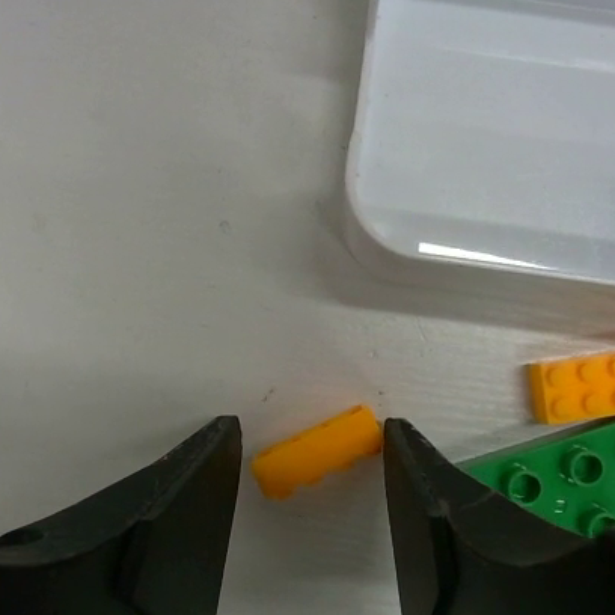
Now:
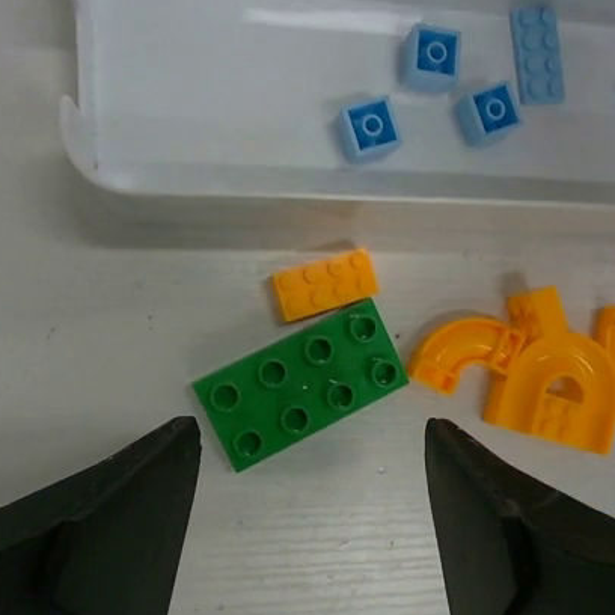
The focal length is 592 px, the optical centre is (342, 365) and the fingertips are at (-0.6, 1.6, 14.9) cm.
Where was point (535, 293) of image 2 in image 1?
out of view
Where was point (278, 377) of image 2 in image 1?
[529, 493]
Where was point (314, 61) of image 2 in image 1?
out of view
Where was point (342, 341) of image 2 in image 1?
out of view
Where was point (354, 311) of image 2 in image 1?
out of view
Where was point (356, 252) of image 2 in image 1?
out of view
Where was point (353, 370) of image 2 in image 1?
out of view
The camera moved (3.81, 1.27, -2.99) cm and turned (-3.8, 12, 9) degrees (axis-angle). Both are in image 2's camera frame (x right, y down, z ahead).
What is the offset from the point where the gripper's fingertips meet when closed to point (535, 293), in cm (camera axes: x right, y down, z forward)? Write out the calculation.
Match in image 1: out of view, so can't triangulate
Depth by eye ~ 19.9 cm
Right of the camera = (x - centre x) * depth / focal length = (535 - 342) * 19.9 / 592 = 6.5 cm
Down from the camera = (y - centre y) * depth / focal length = (293 - 365) * 19.9 / 592 = -2.4 cm
From the fingertips = (right, down, depth) - fingertips = (6.5, -2.4, 19.9) - (-0.6, 1.6, 14.9) = (7.1, -4.0, 5.0) cm
Would closing now pinch that exact spot? no
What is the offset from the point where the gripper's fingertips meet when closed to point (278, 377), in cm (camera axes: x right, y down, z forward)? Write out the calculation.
Match in image 1: (529, 493)
Lens distortion: small
Corrected for the turn = (529, 493) rotated by (3.8, -12, -9) degrees = (412, 428)
Shift in x = 412 - 278 = 134 px
Pixels from centre = 412 - 342 = 70 px
Depth = (focal length * move right - pixels from centre * move ahead) / shift = (592 * 3.81 - 70 * (-2.99)) / 134 = (2255.52 - (-209.3)) / 134 = 2464.82 / 134 = 18.4 cm
Right of the camera = (x - centre x) * depth / focal length = (278 - 342) * 18.4 / 592 = -2.0 cm
Down from the camera = (y - centre y) * depth / focal length = (377 - 365) * 18.4 / 592 = 0.4 cm
From the fingertips = (right, down, depth) - fingertips = (-2.0, 0.4, 18.4) - (-0.6, 1.6, 14.9) = (-1.4, -1.2, 3.5) cm
Would closing now pinch that exact spot? no
